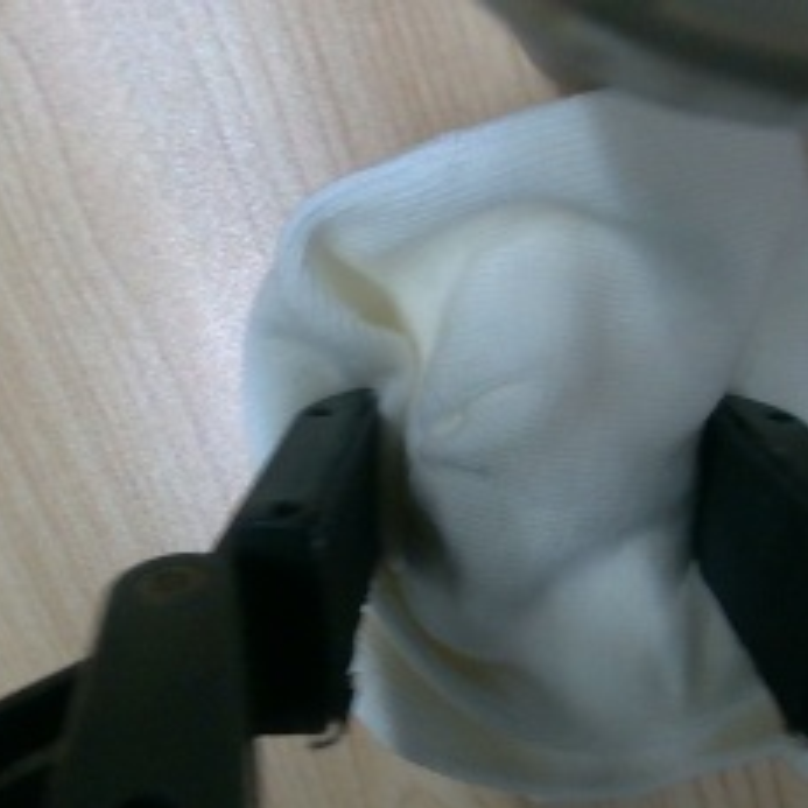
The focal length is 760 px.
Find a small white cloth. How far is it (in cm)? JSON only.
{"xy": [550, 278], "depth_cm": 8.1}
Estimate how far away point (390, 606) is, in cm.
9.5
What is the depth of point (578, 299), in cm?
8.1
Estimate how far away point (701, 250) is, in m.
0.084
